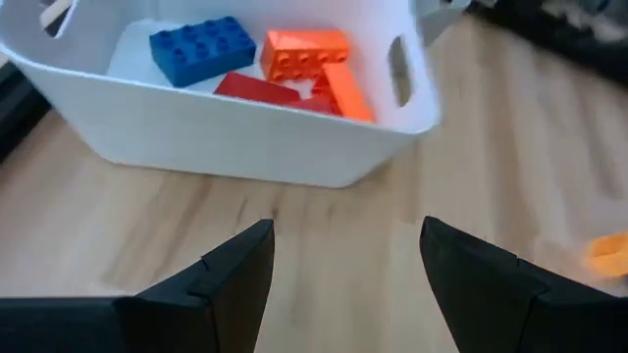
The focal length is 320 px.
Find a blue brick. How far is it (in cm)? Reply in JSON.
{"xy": [201, 50], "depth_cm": 21.3}
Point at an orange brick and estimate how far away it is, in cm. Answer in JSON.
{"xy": [297, 50], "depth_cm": 23.0}
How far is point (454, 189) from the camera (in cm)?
26.0
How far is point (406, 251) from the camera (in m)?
0.22
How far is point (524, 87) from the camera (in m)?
0.37
